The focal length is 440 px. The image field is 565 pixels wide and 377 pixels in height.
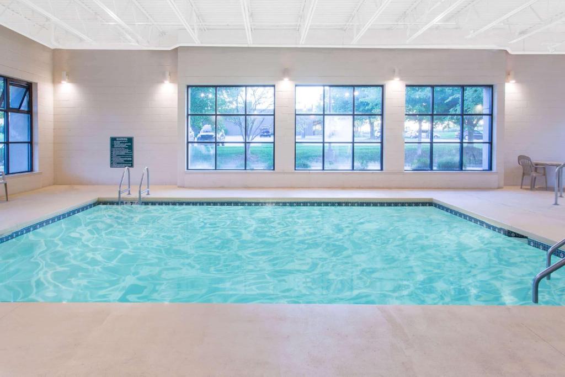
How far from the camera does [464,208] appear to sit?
708 centimetres

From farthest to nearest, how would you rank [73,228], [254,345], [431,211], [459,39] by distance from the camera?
[459,39], [431,211], [73,228], [254,345]

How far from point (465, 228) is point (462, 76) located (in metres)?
4.83

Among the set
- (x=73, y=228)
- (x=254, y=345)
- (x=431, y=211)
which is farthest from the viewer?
(x=431, y=211)

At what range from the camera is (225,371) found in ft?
6.58

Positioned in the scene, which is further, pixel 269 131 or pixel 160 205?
pixel 269 131

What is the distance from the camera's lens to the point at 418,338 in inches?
93.0

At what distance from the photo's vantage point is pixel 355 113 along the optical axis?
33.1 feet

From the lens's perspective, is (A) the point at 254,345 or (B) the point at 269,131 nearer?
(A) the point at 254,345

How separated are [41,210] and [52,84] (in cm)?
465

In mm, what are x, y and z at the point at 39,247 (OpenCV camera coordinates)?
(-2926, 711, 5324)

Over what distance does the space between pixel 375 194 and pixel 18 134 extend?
24.4ft

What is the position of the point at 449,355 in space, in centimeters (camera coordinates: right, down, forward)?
(82, 82, 217)

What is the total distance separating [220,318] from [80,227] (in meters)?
4.70

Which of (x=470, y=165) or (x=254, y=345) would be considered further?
(x=470, y=165)

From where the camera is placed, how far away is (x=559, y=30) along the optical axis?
925 centimetres

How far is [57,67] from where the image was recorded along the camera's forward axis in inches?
395

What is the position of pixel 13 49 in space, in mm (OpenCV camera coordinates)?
(-5146, -2650, 8461)

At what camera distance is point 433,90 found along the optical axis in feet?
33.1

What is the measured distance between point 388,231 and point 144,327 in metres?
4.55

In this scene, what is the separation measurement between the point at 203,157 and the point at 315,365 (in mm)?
8462

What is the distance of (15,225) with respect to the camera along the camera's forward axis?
5512 mm

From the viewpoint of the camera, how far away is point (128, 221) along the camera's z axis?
6.89m
